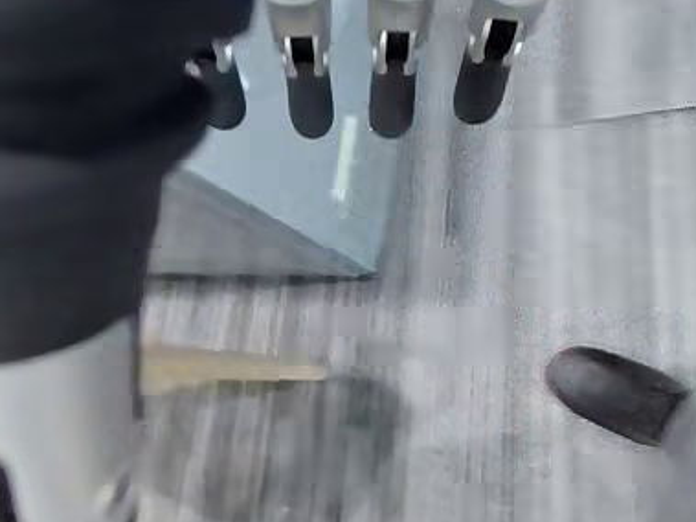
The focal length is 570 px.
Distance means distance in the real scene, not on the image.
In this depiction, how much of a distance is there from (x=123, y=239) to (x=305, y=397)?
611 millimetres

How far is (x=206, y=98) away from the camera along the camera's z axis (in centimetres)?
7.0

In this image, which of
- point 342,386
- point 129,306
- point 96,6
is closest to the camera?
point 96,6

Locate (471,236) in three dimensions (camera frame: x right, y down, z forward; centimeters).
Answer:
(13.2, -2.7, 60.9)

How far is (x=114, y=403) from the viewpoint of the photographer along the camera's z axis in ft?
0.262

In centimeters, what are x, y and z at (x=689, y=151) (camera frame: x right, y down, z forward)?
(32.5, -10.4, 52.9)

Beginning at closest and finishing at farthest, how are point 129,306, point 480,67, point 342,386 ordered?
point 129,306 → point 480,67 → point 342,386

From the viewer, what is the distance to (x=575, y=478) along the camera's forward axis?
1.700 ft

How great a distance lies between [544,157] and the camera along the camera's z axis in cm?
59.0

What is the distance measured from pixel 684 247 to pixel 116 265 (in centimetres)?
56.0

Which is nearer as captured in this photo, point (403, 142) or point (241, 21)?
point (241, 21)

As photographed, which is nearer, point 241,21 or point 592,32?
point 241,21

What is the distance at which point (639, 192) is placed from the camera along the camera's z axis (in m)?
0.542

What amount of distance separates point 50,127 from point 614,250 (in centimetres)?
56.4

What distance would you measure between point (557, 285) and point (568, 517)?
0.697 feet

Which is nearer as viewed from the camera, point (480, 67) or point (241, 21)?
point (241, 21)

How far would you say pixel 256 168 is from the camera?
432 mm

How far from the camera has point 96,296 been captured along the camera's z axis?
6.8cm

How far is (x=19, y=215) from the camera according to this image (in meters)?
0.056

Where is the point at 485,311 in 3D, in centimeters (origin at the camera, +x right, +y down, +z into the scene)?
(14.2, 5.2, 58.6)

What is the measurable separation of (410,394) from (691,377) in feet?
0.867

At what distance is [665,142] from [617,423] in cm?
27.3

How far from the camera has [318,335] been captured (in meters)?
0.666
